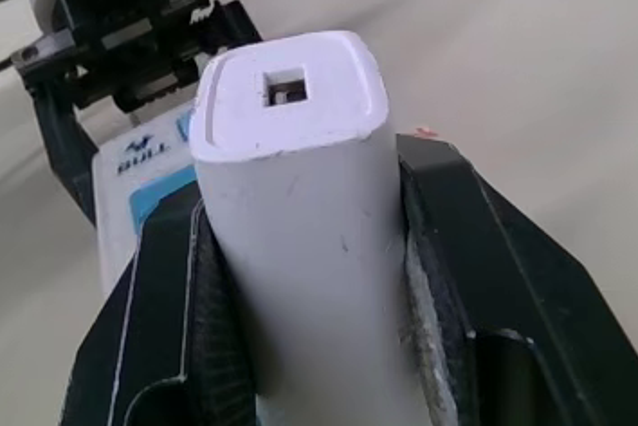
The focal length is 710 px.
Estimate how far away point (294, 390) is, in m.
0.08
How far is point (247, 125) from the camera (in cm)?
7.7
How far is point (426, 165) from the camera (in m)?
0.08
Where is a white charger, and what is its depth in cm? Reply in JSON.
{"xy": [294, 139], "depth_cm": 7.3}
